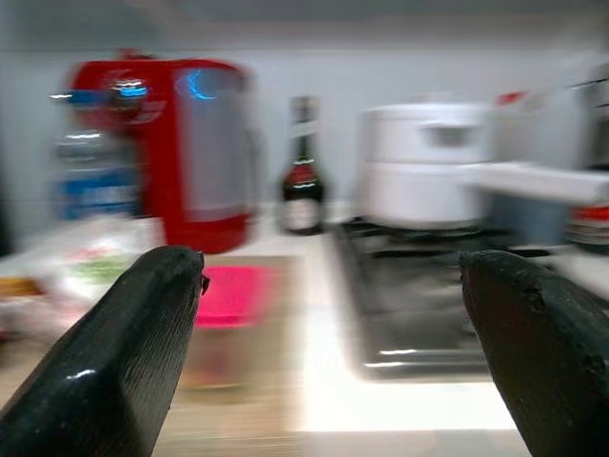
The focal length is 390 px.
The estimated depth of the surface at <295, 350> from the camera is 0.323 m.
The estimated depth of the surface at <419, 407> from the camera is 0.263 m.
The estimated depth of the surface at <462, 269> from the camera is 0.106 m.
The estimated depth of the surface at <206, 442> from the camera is 0.227 m.
The estimated depth of the surface at <114, 227> from the camera is 0.292 m.
The estimated depth of the surface at <509, 278> from the camera is 0.078 m.
